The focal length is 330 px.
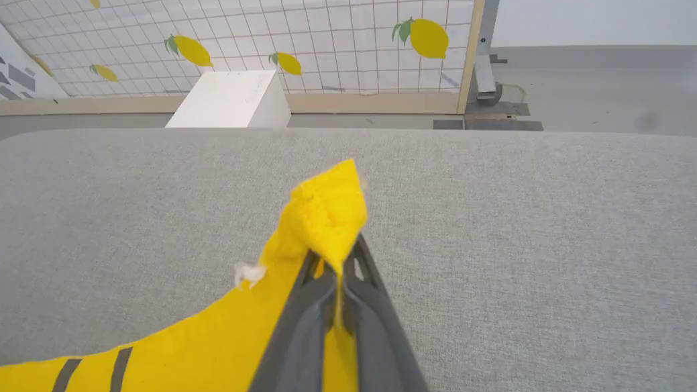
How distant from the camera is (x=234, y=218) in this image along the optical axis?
0.285 m

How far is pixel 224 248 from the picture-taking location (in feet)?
0.872

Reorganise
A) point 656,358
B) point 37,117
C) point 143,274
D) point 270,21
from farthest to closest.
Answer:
point 37,117 → point 270,21 → point 143,274 → point 656,358

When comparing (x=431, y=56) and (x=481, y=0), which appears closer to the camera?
(x=481, y=0)

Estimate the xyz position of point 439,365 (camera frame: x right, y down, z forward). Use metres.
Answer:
(0.054, 0.102, 0.199)

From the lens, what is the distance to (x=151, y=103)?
1.020 metres

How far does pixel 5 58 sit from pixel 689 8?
1.854 m

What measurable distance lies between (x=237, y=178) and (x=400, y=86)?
62.2 centimetres

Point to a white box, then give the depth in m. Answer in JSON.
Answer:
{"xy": [229, 100], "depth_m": 0.799}

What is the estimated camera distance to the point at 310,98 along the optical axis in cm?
91.1

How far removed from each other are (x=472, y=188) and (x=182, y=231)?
9.90 inches

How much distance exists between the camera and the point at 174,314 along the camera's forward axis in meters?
0.234

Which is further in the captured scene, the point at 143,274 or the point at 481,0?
the point at 481,0

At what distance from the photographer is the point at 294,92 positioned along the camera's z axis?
901 mm

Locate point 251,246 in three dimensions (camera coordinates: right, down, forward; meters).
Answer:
(-0.079, 0.041, 0.265)

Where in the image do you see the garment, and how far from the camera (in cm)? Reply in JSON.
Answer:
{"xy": [166, 380], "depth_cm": 19.2}

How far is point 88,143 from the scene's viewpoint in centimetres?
40.1

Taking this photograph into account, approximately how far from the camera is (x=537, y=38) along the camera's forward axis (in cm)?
84.8

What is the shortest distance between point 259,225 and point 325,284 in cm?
21.0
